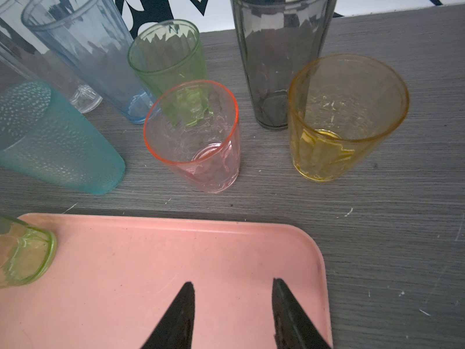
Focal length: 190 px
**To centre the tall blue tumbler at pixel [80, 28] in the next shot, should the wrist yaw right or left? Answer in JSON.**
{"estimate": "left"}

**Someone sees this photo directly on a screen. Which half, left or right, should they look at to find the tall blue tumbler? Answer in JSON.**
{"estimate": "left"}

